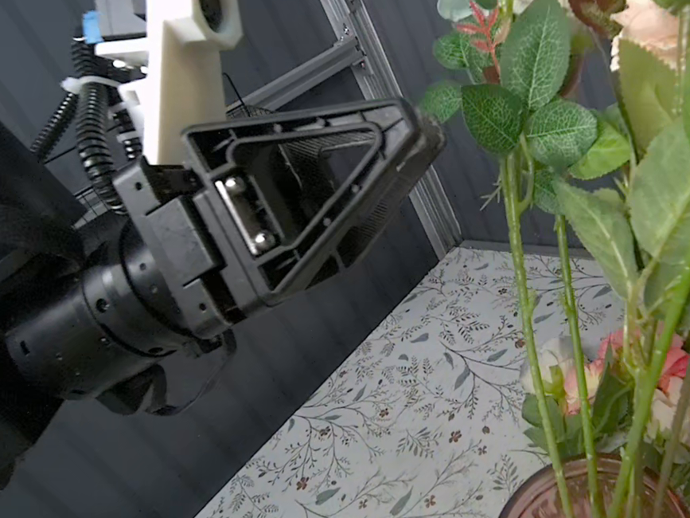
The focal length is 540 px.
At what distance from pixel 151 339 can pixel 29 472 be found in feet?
2.046

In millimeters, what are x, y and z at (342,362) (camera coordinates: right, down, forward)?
(5, 171, 970)

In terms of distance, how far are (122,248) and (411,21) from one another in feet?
2.380

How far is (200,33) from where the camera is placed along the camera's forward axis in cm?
22.7

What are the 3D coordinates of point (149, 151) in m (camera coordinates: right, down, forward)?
(-0.066, -0.036, 0.217)

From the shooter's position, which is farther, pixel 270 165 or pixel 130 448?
pixel 130 448

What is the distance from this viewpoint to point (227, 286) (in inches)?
8.27

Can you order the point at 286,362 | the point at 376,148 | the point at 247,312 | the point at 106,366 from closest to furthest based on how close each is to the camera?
the point at 376,148
the point at 247,312
the point at 106,366
the point at 286,362

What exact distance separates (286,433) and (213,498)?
117 millimetres

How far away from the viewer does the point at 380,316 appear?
101.4 cm

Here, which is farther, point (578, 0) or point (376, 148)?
point (578, 0)

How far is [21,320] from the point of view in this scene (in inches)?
10.06

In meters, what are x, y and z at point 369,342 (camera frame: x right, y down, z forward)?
(0.048, 0.129, 0.908)

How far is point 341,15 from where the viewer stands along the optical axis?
921mm

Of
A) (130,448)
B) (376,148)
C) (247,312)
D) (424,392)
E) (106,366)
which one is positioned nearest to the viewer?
(376,148)

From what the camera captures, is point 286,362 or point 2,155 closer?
point 2,155

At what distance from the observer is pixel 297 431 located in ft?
2.676

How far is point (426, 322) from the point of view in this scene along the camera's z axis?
0.865 metres

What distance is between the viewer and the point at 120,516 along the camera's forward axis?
2.638ft

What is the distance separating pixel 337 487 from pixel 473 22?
565 millimetres

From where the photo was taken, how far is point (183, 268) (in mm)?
210

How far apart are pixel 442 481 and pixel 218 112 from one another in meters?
0.483

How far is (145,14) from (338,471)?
588mm
